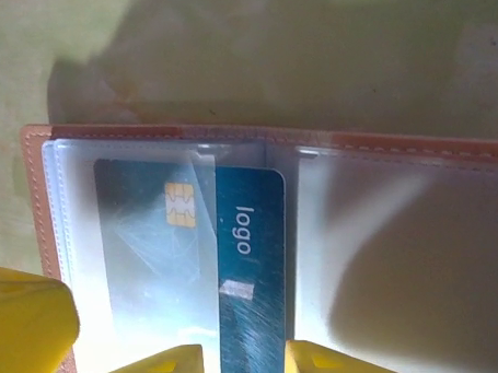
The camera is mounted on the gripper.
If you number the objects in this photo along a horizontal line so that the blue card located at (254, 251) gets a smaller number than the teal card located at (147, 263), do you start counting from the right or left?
right
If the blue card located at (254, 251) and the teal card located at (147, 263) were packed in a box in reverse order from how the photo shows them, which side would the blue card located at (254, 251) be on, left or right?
left
